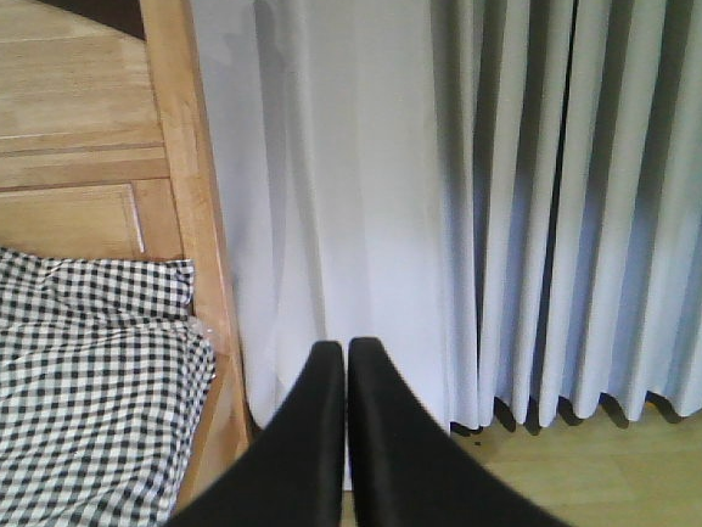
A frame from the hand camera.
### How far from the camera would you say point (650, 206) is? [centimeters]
122.8 cm

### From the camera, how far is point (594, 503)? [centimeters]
124.2 cm

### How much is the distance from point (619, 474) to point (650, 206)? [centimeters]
55.9 cm

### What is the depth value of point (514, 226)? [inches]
49.1 in

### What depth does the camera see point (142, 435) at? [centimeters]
73.4 cm

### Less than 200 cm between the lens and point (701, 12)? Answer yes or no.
yes

